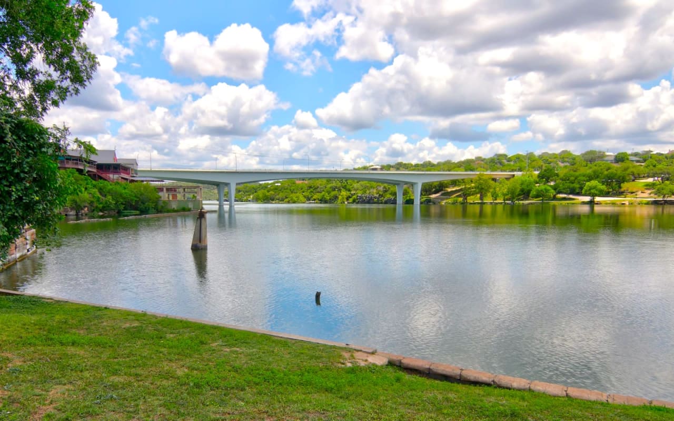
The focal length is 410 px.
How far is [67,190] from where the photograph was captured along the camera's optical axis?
12.1m

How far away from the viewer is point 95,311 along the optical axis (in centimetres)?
1280

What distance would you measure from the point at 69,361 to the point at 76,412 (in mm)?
2303

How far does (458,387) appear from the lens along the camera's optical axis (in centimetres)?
819

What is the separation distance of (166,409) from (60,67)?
47.6ft

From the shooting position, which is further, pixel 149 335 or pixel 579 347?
pixel 579 347

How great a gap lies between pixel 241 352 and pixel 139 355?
212cm

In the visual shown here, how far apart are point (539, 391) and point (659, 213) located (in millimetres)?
85854

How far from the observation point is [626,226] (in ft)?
162

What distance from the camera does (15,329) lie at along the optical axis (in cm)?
946

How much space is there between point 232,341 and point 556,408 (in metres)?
7.12

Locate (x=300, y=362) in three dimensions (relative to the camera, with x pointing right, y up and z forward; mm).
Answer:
(-788, -3318, 8992)

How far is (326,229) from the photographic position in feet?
167

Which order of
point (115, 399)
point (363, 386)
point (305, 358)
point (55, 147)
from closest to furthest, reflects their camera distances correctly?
point (115, 399) → point (363, 386) → point (305, 358) → point (55, 147)

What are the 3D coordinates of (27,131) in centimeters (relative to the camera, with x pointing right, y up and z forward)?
(-781, 199, 1038)

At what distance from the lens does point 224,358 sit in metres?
8.91

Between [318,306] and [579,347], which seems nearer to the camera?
[579,347]

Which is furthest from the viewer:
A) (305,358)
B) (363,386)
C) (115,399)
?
(305,358)

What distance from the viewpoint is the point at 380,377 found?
8398 millimetres

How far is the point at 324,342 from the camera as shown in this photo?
36.1 feet

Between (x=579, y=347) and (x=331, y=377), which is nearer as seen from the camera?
(x=331, y=377)

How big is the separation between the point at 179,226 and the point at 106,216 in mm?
23927

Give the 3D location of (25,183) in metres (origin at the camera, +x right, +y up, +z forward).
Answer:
(-7.68, 0.67, 10.16)
